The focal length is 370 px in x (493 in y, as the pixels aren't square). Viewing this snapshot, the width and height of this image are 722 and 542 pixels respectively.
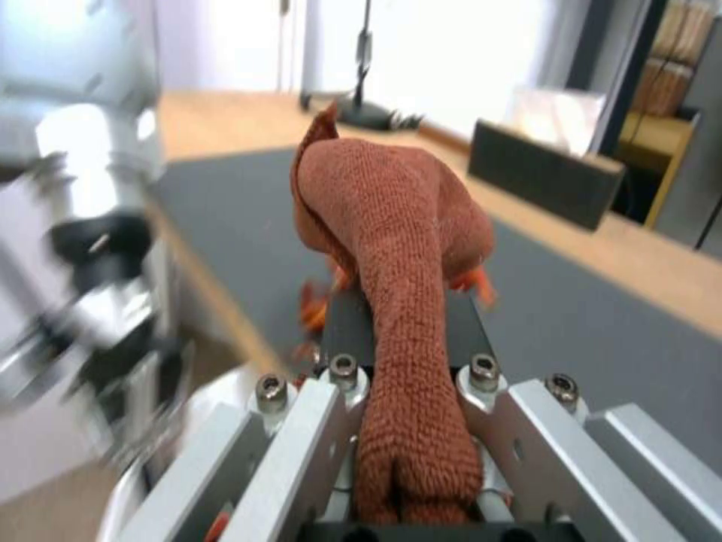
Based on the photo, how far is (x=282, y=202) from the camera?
45.6cm

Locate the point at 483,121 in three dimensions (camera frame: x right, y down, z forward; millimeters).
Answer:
(212, -200, 638)

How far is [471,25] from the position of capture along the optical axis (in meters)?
0.77

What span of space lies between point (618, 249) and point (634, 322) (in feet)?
0.64

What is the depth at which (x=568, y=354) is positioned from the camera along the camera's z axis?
1.075 ft

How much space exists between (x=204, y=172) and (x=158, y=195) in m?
0.08

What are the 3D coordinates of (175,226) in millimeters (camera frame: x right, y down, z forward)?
(-190, -36, 371)

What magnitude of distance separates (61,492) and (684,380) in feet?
4.36

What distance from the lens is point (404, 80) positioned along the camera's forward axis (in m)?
0.93

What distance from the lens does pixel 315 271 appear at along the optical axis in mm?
354

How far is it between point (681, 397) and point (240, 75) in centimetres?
98.1

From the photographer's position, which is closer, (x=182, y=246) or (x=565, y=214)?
(x=182, y=246)

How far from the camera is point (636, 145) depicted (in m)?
1.84

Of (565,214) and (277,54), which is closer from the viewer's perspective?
(565,214)

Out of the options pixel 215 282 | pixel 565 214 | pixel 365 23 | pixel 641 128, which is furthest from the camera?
pixel 641 128

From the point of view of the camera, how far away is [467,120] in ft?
2.66

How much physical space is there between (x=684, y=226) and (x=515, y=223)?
86.03 inches

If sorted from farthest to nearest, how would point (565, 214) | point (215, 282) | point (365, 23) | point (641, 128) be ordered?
point (641, 128) → point (365, 23) → point (565, 214) → point (215, 282)

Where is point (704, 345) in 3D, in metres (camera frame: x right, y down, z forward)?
(0.357, 0.056, 0.380)

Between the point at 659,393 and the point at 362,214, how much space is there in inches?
12.91

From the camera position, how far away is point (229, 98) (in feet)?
2.67

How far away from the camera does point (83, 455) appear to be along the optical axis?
1.03 meters

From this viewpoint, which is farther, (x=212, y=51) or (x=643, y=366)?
(x=212, y=51)
